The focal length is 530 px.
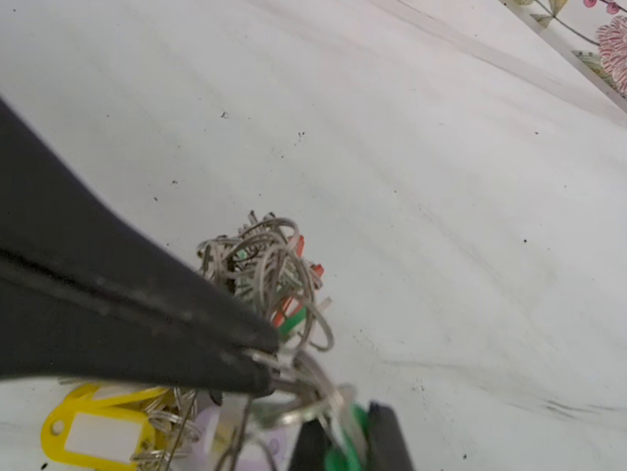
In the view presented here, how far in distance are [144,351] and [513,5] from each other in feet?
1.718

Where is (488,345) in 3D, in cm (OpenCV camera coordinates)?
(10.6, 5.9, 32.6)

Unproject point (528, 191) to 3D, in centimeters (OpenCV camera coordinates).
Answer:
(15.8, -3.2, 37.8)

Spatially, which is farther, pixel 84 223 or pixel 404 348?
pixel 404 348

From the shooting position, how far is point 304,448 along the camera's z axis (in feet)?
0.290

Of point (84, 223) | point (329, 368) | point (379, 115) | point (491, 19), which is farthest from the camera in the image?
point (491, 19)

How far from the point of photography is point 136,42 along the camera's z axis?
32.5 centimetres

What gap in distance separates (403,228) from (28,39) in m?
0.247

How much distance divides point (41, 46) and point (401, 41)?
0.247 metres

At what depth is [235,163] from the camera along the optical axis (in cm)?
31.7

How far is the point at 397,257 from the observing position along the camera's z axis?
1.074 ft

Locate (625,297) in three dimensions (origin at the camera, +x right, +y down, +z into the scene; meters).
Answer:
(0.220, 0.039, 0.370)

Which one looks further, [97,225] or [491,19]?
[491,19]

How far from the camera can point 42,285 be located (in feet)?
0.212

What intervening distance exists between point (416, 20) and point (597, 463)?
31.0cm

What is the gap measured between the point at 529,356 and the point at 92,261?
314 millimetres

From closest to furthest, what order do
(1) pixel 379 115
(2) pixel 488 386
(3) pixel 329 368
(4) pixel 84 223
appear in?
(4) pixel 84 223
(3) pixel 329 368
(2) pixel 488 386
(1) pixel 379 115

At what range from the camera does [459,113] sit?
386 mm

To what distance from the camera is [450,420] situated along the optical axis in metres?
0.303

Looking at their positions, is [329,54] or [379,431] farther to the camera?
[329,54]

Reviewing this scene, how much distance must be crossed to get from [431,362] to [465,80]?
0.207 meters

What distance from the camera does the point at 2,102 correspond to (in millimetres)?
63

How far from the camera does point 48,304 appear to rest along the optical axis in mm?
65
